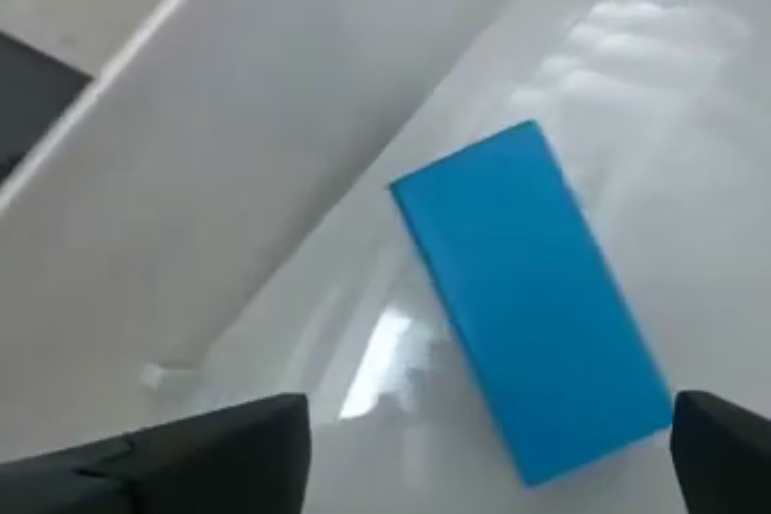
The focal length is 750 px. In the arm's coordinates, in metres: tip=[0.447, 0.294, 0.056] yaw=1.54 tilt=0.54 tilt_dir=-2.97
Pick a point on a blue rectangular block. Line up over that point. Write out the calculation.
Blue rectangular block: at (570, 382)
Going straight down, the gripper lands at: (494, 429)
Error right in the image ≈ 0.014 m
Error up in the image ≈ 0.007 m
Image right, in the arm's axes = (cos(yaw), sin(yaw)) = (cos(1.54), sin(1.54)) = (0.031, 1.000)
Image up, in the arm's axes = (-sin(yaw), cos(yaw)) = (-1.000, 0.031)
Move = error right × image right + error up × image up = 0.014 × (0.031, 1.000) + 0.007 × (-1.000, 0.031) = (-0.007, 0.014) m
Target = tip + move = (0.447, 0.294) + (-0.007, 0.014) = (0.440, 0.308) m
Distance to move = √((-0.007)² + 0.014²) = 0.016 m
Lined up already (within 0.02 m)? 0.016 < 0.02, so yes
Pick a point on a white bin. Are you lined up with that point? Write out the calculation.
White bin: at (274, 72)
Going straight down, the gripper lands at: (494, 429)
Error right in the image ≈ -0.032 m
Error up in the image ≈ 0.054 m
Image right, in the arm's axes = (cos(yaw), sin(yaw)) = (cos(1.54), sin(1.54)) = (0.031, 1.000)
Image up, in the arm's axes = (-sin(yaw), cos(yaw)) = (-1.000, 0.031)
Move = error right × image right + error up × image up = -0.032 × (0.031, 1.000) + 0.054 × (-1.000, 0.031) = (-0.055, -0.030) m
Target = tip + move = (0.447, 0.294) + (-0.055, -0.030) = (0.392, 0.264) m
Distance to move = √((-0.055)² + (-0.030)²) = 0.063 m
Lined up (within 0.02 m)? 0.063 ≥ 0.02, so no
